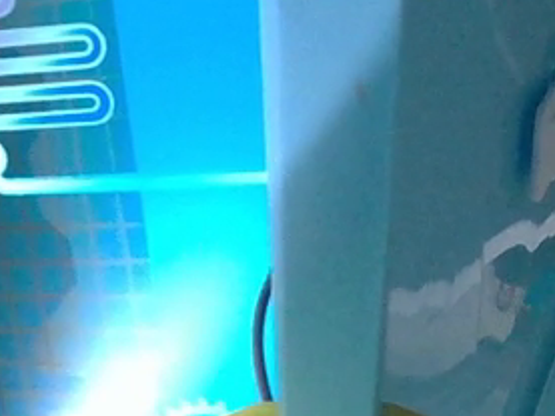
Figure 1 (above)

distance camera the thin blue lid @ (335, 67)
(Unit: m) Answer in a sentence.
It's about 0.052 meters away.
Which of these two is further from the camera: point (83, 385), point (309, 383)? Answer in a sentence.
Point (83, 385) sits farther back.
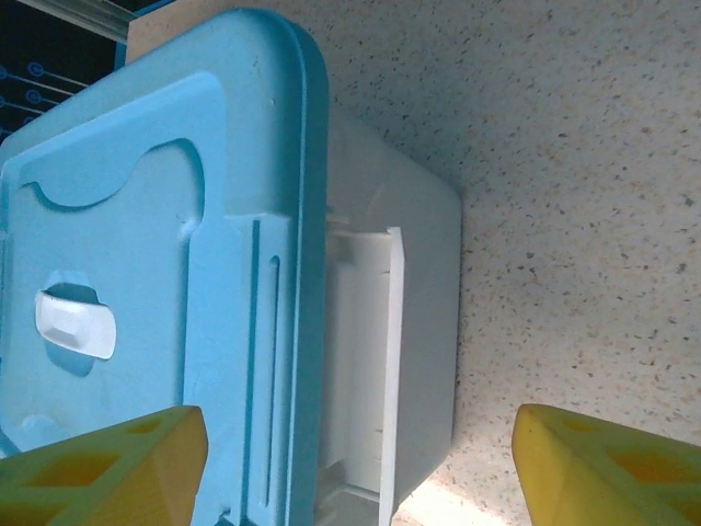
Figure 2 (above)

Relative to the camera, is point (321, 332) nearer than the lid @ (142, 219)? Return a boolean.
true
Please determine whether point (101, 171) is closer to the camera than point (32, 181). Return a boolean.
true
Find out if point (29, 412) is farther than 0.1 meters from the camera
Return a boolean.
true
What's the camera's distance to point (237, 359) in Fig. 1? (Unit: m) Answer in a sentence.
It's about 0.790 meters away.
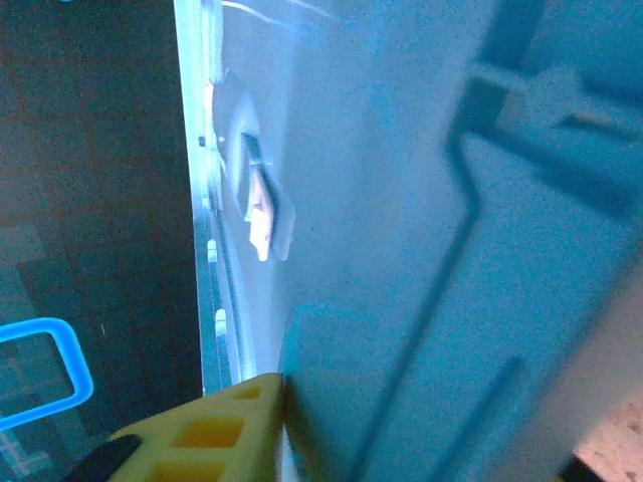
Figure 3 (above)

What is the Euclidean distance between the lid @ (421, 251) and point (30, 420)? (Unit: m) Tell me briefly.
About 0.506 meters apart.
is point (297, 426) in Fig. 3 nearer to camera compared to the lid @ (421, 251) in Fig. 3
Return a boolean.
false
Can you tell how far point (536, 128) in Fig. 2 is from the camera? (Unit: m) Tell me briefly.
Looks like 0.250 meters.
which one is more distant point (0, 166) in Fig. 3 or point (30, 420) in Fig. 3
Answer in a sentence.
It would be point (30, 420) in Fig. 3.
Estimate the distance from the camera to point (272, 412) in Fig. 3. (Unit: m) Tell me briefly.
0.070 meters or so.
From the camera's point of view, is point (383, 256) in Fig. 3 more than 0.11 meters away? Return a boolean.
false
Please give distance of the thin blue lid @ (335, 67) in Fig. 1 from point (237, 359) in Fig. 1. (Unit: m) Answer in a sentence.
The distance is about 0.756 meters.
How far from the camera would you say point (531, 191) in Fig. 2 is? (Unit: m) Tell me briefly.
0.250 meters from the camera.
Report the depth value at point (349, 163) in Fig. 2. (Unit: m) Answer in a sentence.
That's 0.166 meters.
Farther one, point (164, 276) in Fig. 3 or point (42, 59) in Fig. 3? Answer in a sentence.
The more distant is point (164, 276) in Fig. 3.
